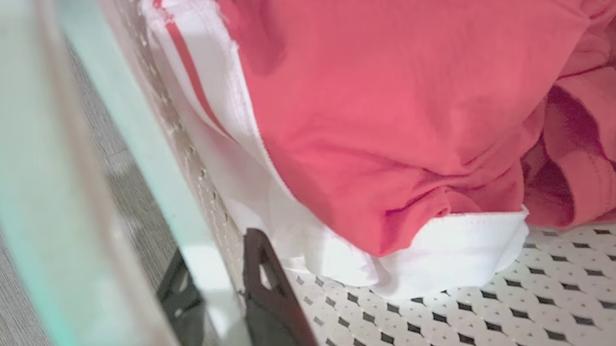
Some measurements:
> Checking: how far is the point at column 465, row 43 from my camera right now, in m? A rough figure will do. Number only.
0.12
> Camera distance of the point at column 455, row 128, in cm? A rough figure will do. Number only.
13
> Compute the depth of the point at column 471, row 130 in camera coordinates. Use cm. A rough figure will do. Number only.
13
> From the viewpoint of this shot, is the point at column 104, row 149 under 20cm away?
no
